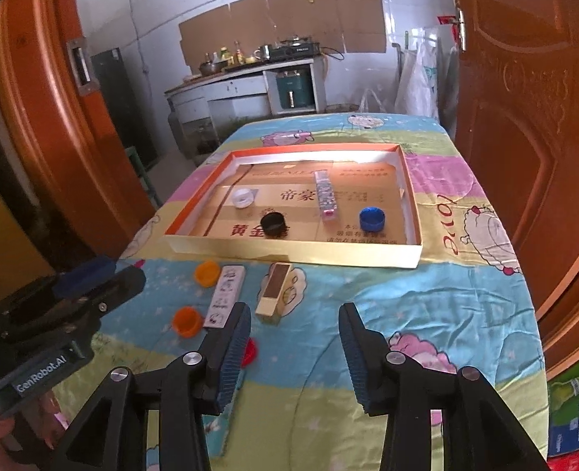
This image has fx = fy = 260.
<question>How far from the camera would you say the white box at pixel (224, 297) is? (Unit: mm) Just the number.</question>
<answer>243</answer>
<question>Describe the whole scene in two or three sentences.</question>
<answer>A table covered with a colourful, cartoon-patterned cloth holds a shallow tray and several small round and rectangular objects, some inside the tray and some in front of it. Black gripper fingers reach in from the bottom edge, and another black mechanical device is at the left. Behind the table are a cluttered counter, hanging plastic bags and reddish-brown wooden doors or panels.</answer>
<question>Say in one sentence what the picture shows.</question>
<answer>The picture shows a robotic gripper over a table with a colourful cloth, where small round and rectangular items lie in and around a shallow tray.</answer>
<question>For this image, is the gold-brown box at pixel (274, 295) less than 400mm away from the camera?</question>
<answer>Yes</answer>
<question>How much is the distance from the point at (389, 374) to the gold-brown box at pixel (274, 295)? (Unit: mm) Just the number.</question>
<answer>164</answer>
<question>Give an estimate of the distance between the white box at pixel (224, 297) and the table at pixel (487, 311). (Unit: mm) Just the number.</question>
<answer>257</answer>
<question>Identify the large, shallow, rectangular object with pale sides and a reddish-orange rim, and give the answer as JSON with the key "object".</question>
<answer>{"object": "tray"}</answer>
